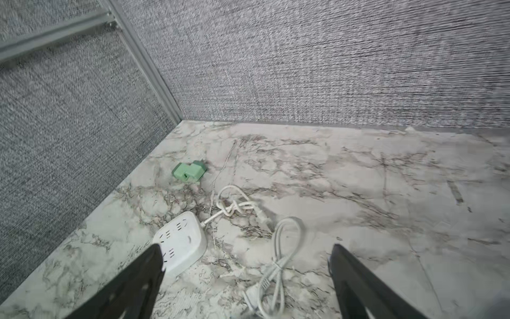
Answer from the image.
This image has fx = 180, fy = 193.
Prompt: From the tips of the fingers, how far forward along the approach axis is the white square power strip @ x=181, y=239?
1) 8.4 centimeters
2) 27.7 centimeters
3) 18.7 centimeters
4) 12.6 centimeters
Response: 3) 18.7 centimeters

Prompt: Would a move to the left bring the gripper in line with the white square power strip @ x=181, y=239?
1) Yes
2) No
Response: 1) Yes

